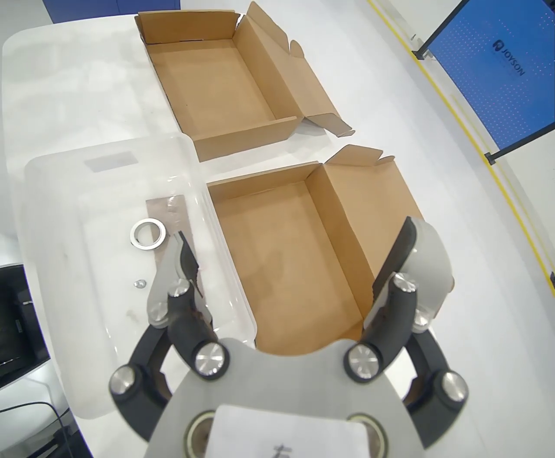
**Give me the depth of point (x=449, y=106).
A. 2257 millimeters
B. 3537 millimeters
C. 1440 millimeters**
A

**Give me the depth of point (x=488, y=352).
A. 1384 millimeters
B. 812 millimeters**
A

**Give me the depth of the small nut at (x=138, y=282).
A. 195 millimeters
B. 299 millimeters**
B

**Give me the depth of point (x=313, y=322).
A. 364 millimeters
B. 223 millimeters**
A

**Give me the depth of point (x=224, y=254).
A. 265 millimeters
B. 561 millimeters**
A

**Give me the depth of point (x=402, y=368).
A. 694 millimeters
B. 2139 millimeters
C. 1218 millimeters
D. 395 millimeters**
D

